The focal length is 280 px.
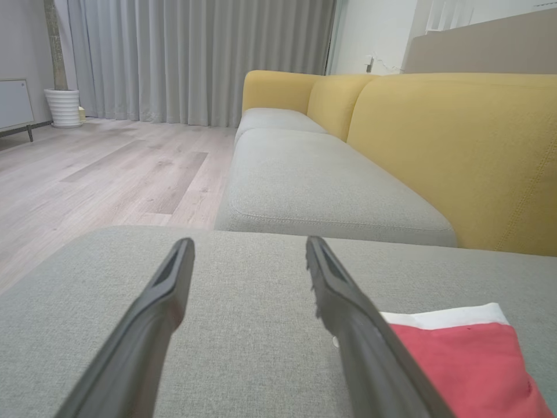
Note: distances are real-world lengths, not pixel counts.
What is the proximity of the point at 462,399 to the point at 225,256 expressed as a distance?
0.941 ft

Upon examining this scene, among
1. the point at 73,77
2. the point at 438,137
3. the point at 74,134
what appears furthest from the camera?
the point at 73,77

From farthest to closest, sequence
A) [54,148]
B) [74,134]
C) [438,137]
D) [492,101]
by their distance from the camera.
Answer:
[74,134] → [54,148] → [438,137] → [492,101]

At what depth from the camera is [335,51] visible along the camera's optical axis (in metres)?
3.150

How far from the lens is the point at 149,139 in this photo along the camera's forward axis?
2.647m

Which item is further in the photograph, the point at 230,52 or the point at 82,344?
the point at 230,52

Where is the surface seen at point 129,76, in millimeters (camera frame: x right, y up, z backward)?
(-1822, 1628, -3339)

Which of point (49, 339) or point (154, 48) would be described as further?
point (154, 48)

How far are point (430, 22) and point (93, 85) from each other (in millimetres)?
3593

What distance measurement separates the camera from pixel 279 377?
9.21 inches

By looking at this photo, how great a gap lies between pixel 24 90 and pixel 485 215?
2.918 m

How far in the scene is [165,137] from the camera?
110.91 inches

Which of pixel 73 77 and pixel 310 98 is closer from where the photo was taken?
pixel 310 98

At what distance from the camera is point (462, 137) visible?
2.576 feet

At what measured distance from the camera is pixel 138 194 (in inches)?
57.21

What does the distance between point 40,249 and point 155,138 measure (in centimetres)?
201.8

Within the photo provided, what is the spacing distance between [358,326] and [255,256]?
1.113 ft

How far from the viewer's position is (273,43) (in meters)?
3.400

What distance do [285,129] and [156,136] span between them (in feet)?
5.615

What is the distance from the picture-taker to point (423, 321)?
10.05 inches

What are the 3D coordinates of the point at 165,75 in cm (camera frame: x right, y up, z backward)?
(-137.8, 163.3, -338.4)

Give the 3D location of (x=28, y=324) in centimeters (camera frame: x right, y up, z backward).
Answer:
(-25.2, -11.7, -25.0)

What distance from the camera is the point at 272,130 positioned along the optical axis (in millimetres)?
1486
